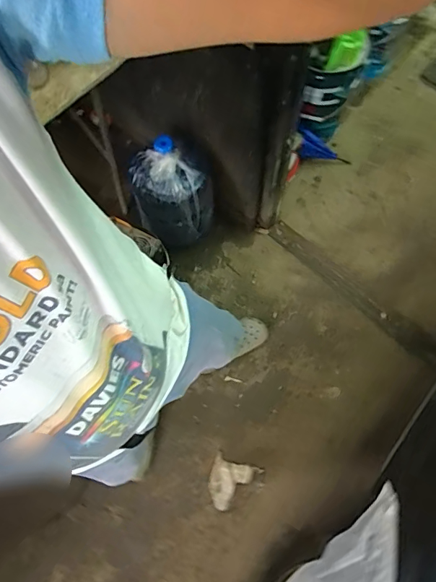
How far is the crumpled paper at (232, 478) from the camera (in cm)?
139.5
